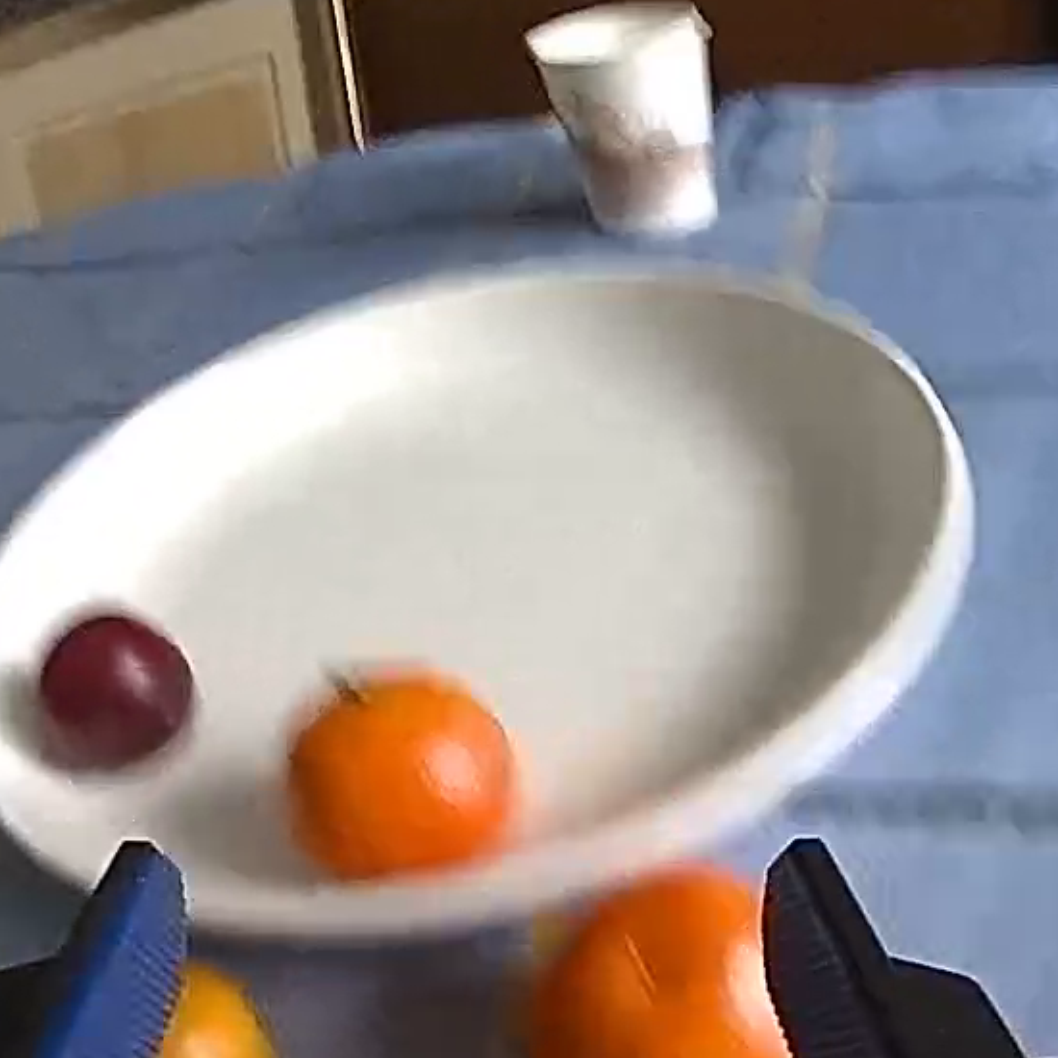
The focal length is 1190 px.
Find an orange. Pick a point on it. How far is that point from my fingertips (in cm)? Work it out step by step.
Where the fingertips would meet: pixel (489, 890), depth ≈ 12.9 cm
Orange: pixel (401, 774), depth ≈ 21.1 cm
Ahead = object depth − fingertip depth = 21.1 − 12.9 = 8.2 cm
Right of the fingertips ≈ -1.5 cm
Down from the fingertips ≈ 0.1 cm
Straight-line distance = √(ahead² + right² + down²) = √(8.2² + (-1.5)² + 0.1²) = 8.3 cm
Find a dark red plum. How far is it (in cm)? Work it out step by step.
Pixel: (118, 691)
Opposite edges: (78, 621), (146, 757)
Size in pixels = √((146 − 78)² + (757 − 621)²) = 152 px
True size ≈ 3.5 cm
Distance from the camera = focal length × true size ÷ size in pixels = 1190 × 3.5 ÷ 152 = 27.4 cm
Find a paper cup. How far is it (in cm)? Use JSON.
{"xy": [631, 120], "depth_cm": 45.5}
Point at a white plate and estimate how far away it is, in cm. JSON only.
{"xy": [512, 485], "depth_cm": 34.6}
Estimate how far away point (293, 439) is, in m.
0.383
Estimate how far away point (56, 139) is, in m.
1.446
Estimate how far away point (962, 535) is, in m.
0.234
